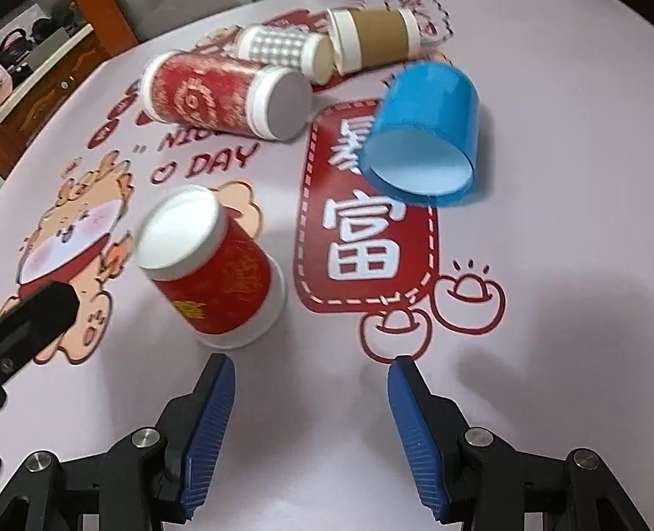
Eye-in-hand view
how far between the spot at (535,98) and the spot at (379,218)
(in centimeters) About 19.8 cm, straight-line.
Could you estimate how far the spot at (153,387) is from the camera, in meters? Around 0.218 m.
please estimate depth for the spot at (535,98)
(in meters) That's 0.281 m.
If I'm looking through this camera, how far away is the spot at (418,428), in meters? Around 0.087 m.
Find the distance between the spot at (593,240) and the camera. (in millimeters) Maybe 200 mm.
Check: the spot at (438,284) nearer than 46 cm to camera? yep
